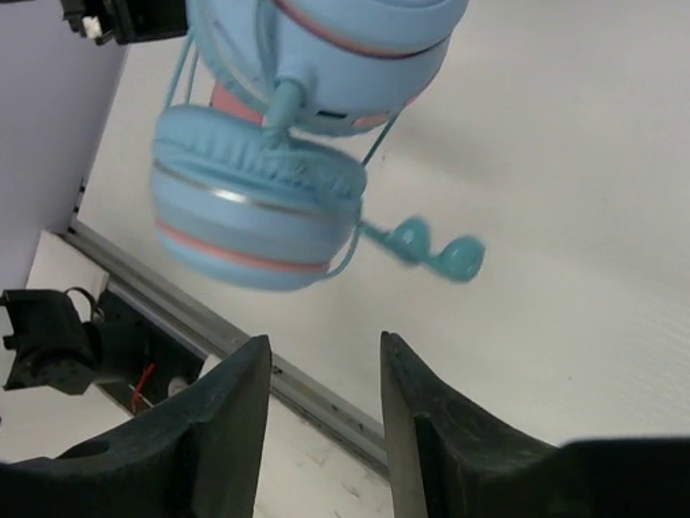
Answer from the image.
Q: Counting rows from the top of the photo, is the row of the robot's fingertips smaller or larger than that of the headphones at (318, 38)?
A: larger
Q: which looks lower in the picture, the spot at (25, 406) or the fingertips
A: the spot at (25, 406)
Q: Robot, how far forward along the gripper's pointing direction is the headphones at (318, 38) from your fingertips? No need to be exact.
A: 5 cm
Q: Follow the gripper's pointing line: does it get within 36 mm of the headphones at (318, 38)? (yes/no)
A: no
